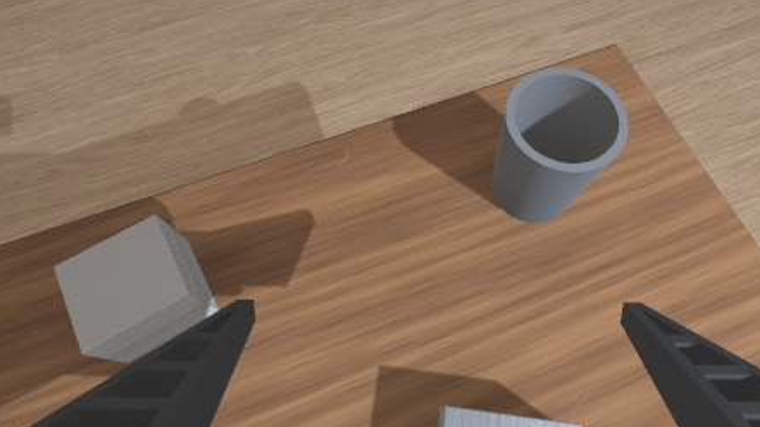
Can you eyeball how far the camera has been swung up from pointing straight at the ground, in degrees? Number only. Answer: 21
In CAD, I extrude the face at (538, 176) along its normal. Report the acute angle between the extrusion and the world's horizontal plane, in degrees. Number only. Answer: 3
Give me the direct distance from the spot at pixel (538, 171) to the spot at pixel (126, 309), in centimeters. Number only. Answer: 18.6
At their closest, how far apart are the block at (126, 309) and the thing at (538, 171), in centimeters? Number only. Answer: 15.3
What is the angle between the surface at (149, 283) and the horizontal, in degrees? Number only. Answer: 0
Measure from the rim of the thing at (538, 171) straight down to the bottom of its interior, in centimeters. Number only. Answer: 6.7
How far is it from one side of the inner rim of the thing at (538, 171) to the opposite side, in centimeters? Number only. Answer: 4.5
